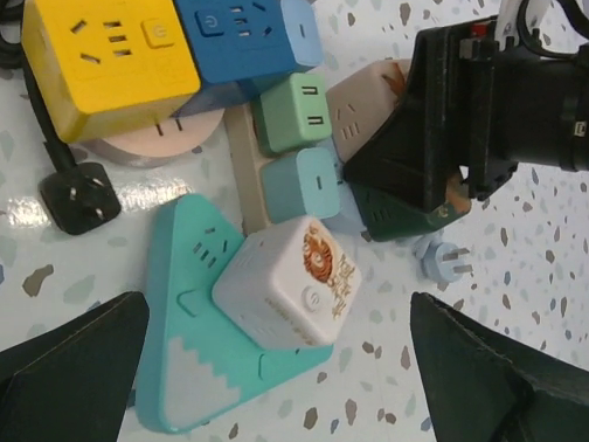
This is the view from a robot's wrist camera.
With scissors working down from the picture's top, which of the socket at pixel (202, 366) or the blue cube at pixel (298, 181) do they reach first? the blue cube
Would the left-right distance between the socket and the blue cube at pixel (298, 181) start shrinking if the socket rolled toward the left of the picture? no
A person stands across from the camera looking straight at it. To that person, is the socket on the left or right side of the yellow cube at pixel (103, 39)? left
With 12 o'clock as straight ahead, which is closer to the direction of the yellow cube at pixel (103, 39) for a viewer in front of the camera looking back at it: 9 o'clock or 3 o'clock? 3 o'clock
